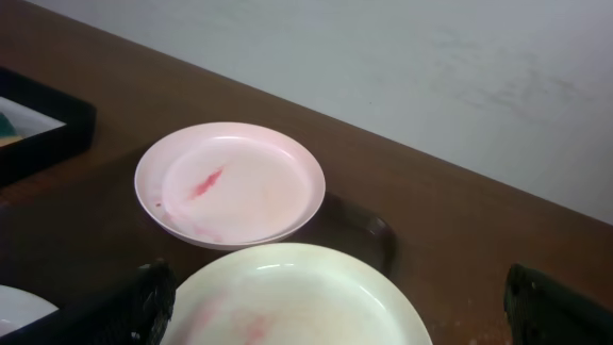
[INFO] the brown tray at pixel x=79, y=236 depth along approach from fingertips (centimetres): 14
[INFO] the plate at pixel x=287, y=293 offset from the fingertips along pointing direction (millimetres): 130
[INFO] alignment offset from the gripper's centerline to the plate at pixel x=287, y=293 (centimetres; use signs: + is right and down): (-4, 14)
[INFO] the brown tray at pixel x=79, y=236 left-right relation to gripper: left
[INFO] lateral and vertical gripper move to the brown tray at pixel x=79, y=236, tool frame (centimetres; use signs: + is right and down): (-20, 10)
